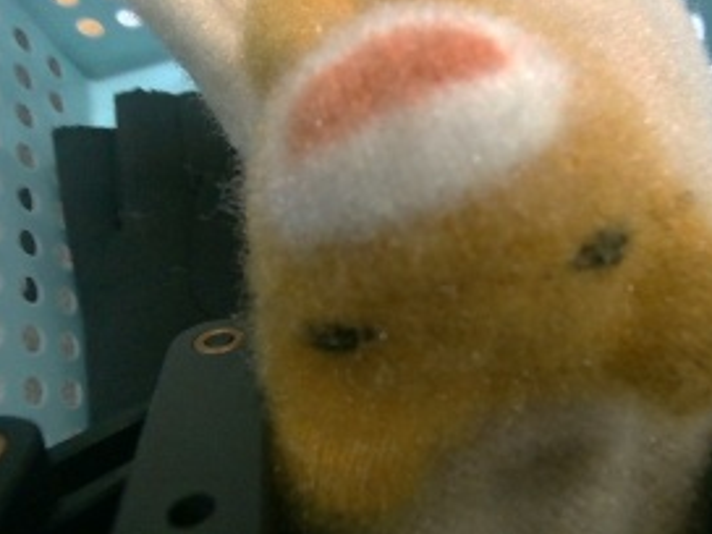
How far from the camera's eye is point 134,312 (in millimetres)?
173

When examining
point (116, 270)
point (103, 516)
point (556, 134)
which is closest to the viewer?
point (556, 134)

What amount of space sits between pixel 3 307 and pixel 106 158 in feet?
0.169

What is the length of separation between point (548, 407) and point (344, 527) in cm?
2.7

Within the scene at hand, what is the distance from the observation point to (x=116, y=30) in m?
0.220

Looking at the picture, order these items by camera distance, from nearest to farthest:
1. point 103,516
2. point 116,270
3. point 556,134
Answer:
point 556,134
point 103,516
point 116,270

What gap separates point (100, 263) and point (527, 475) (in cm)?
15.1

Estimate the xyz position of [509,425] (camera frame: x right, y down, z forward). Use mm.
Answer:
(17, 17, 60)

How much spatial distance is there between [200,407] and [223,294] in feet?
0.307

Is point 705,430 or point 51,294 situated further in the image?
point 51,294

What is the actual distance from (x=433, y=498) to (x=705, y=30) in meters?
0.136

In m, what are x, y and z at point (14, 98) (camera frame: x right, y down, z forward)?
(-0.107, -0.053, 0.192)

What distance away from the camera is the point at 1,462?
0.214 feet

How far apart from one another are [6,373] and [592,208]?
0.162m

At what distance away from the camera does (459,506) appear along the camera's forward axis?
0.208ft

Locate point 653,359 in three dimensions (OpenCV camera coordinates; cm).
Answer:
(3.1, 1.0, 5.7)

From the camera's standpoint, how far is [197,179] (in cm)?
17.7

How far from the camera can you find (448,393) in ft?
0.195

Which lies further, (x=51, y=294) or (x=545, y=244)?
(x=51, y=294)

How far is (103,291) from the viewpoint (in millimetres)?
177

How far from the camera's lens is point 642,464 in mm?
62

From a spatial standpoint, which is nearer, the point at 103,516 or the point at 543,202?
the point at 543,202

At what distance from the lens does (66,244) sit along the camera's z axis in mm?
199
